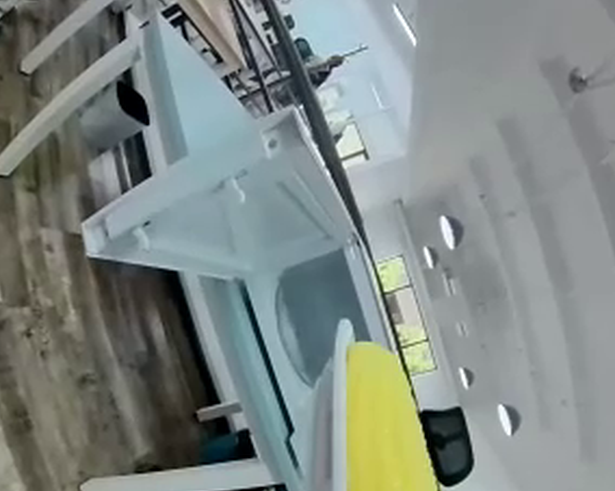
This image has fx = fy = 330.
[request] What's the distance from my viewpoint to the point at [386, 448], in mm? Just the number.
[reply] 103
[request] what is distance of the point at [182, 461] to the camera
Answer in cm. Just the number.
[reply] 111.6
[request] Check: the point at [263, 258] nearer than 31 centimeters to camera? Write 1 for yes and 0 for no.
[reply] 0
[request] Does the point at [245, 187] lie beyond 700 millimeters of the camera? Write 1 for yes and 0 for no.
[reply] 0
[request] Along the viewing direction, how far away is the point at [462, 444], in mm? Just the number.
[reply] 1007
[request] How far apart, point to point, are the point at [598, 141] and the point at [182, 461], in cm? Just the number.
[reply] 441.9
